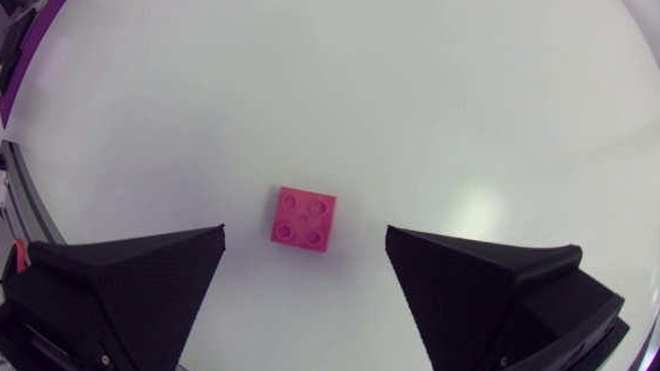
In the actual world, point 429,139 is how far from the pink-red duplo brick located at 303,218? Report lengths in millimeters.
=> 94mm.
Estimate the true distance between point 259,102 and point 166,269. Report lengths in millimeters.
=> 135mm.
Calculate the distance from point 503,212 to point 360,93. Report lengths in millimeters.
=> 130mm.
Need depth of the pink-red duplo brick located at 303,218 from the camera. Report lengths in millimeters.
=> 140mm.
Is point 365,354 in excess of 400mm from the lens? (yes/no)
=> No.
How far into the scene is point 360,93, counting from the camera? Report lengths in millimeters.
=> 165mm.
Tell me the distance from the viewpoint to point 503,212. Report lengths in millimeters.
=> 154mm.
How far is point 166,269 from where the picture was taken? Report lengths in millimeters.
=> 60mm.
